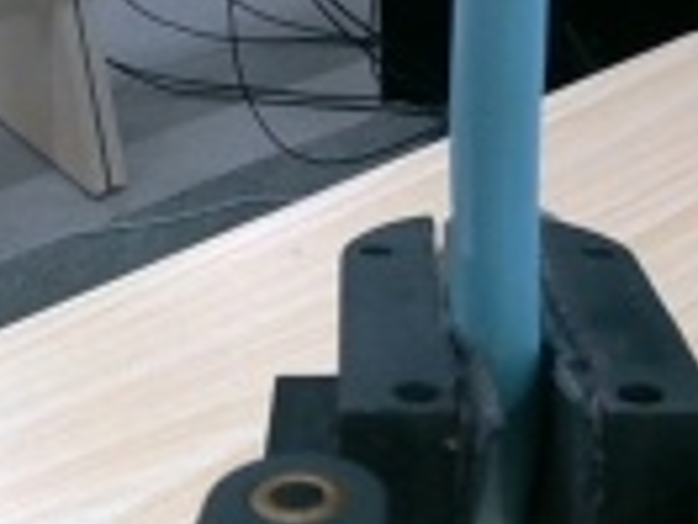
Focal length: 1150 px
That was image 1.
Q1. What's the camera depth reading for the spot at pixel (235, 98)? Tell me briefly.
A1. Around 2072 millimetres.

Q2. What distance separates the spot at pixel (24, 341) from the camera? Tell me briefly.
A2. Roughly 441 millimetres.

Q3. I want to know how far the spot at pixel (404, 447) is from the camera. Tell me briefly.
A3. Roughly 79 millimetres from the viewpoint.

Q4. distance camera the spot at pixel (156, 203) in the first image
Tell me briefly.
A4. 1825 millimetres or so.

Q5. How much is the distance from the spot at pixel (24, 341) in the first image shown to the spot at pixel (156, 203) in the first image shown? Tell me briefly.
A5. Best guess: 1402 millimetres.

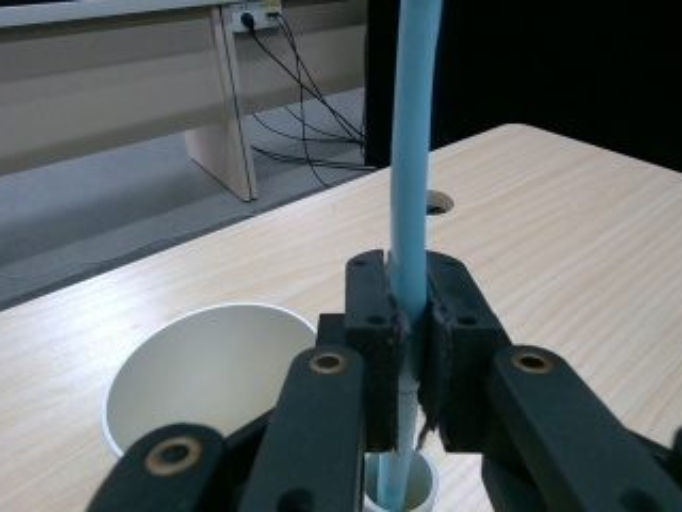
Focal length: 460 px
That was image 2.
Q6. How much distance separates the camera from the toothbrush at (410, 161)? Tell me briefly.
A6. Roughly 82 millimetres from the viewpoint.

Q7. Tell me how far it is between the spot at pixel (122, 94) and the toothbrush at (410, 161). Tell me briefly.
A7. About 1520 millimetres.

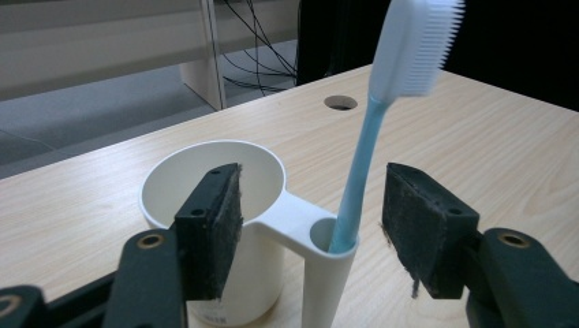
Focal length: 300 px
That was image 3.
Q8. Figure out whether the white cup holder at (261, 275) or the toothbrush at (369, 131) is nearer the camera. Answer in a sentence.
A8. The toothbrush is closer to the camera.

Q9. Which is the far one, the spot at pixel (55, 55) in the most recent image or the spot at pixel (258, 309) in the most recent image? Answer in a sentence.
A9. The spot at pixel (55, 55) in the most recent image is the more distant one.

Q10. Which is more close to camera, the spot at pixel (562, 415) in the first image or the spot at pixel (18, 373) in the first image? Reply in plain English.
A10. The spot at pixel (562, 415) in the first image, by the look of it.

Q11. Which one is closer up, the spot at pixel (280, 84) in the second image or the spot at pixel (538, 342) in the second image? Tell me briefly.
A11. The spot at pixel (538, 342) in the second image.

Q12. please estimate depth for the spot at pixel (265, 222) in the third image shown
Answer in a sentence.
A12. I'd say 128 millimetres.

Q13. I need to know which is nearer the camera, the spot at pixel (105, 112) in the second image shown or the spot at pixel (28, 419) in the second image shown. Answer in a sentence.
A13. I'd say the spot at pixel (28, 419) in the second image shown.

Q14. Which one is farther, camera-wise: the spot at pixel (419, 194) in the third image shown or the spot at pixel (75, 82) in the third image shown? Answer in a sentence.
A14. I think the spot at pixel (75, 82) in the third image shown.

